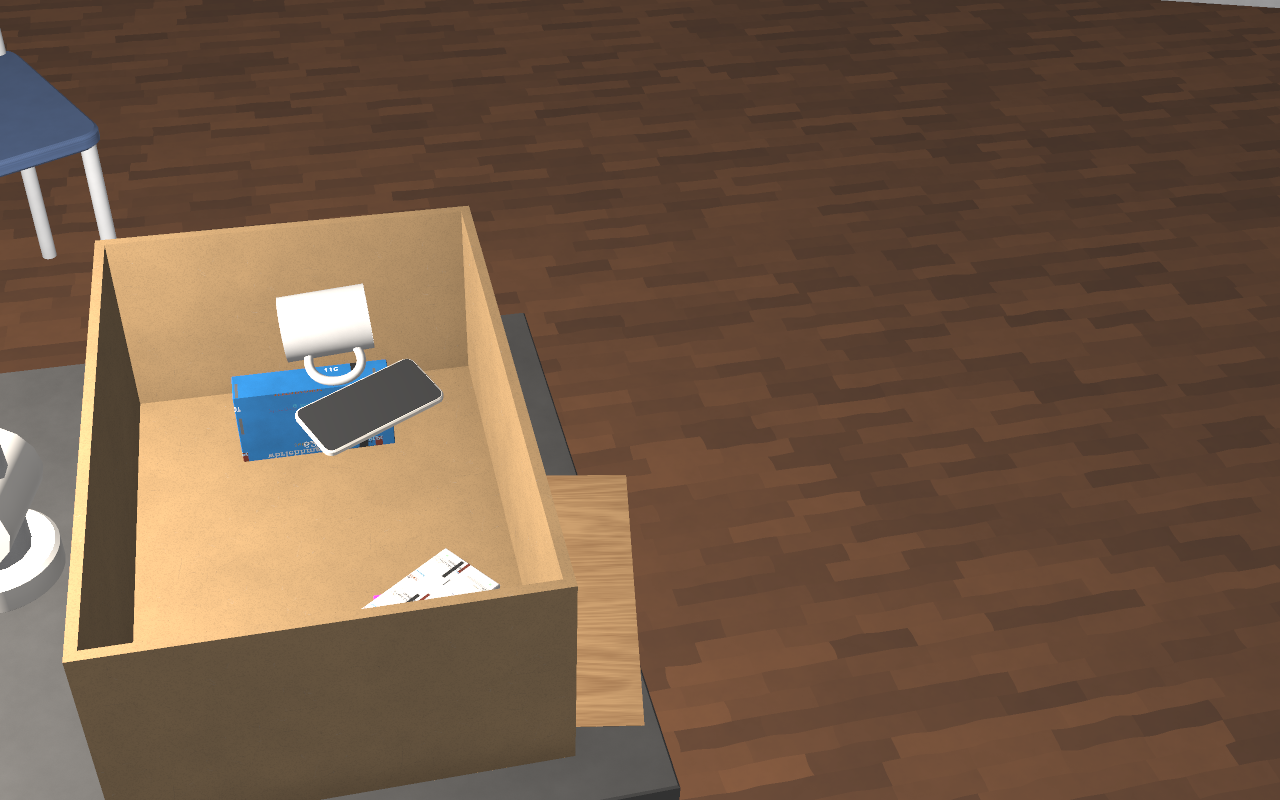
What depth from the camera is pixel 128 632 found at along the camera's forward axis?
55.49 inches

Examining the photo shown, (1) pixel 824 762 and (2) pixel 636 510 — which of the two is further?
(2) pixel 636 510

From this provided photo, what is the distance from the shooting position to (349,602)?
4.862ft

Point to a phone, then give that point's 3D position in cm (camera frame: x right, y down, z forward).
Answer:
[368, 406], at (-28.8, 0.7, 157.3)

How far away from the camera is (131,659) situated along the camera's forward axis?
1.144 metres

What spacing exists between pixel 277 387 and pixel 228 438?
0.389ft

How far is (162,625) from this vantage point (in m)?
1.450

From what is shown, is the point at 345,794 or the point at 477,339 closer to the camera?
the point at 345,794

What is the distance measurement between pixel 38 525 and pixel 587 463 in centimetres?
127.1

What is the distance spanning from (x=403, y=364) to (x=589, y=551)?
29.2 cm

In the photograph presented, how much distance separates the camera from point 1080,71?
397.6 cm

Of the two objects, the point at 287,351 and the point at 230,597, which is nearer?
the point at 230,597

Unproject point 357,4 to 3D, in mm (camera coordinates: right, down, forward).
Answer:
(-787, -1102, 4141)

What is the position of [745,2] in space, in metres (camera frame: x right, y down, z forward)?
(0.301, -1.136, 4.245)

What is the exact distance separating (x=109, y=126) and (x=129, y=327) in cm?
211.7

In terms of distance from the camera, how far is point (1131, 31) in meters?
4.186

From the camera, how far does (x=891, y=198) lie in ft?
11.241

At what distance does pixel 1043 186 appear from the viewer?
11.463ft
